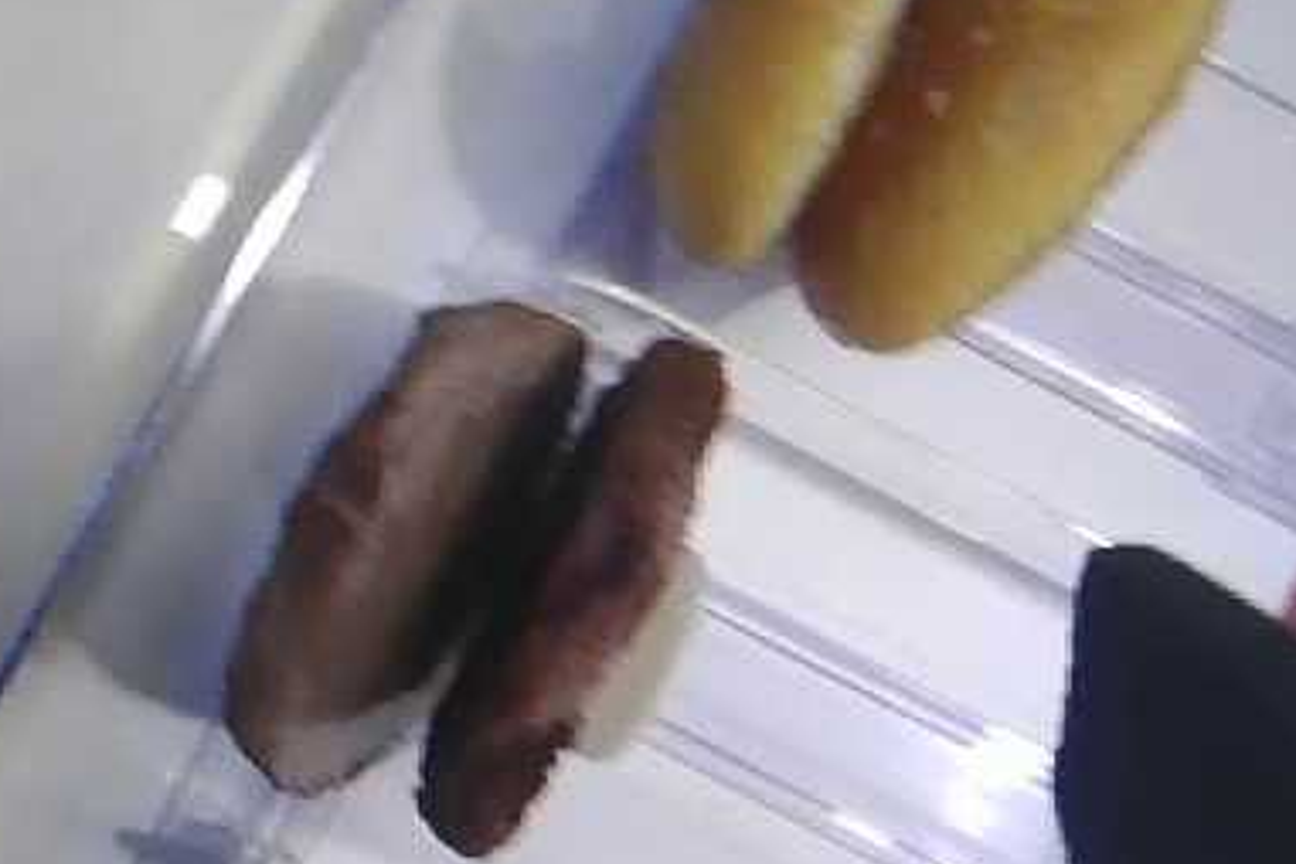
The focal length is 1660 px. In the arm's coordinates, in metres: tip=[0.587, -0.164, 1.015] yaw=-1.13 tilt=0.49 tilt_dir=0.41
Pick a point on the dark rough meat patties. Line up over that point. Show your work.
Dark rough meat patties: pixel (477, 586)
Going straight down, the gripper lands at: (475, 545)
Gap right in the image: about 0.001 m
Gap up in the image: about -0.008 m
Image right, in the arm's axes = (cos(yaw), sin(yaw)) = (cos(-1.13), sin(-1.13)) = (0.427, -0.904)
Image up, in the arm's axes = (-sin(yaw), cos(yaw)) = (0.904, 0.427)
Move = gap right * image right + gap up * image up = 0.001 * (0.427, -0.904) + (-0.008) * (0.904, 0.427) = (-0.007, -0.004) m
Target = tip + move = (0.587, -0.164) + (-0.007, -0.004) = (0.580, -0.168) m
Distance to move = sqrt((-0.007)^2 + (-0.004)^2) = 0.008 m
Already lined up (within 0.02 m)? 0.008 < 0.02, so yes
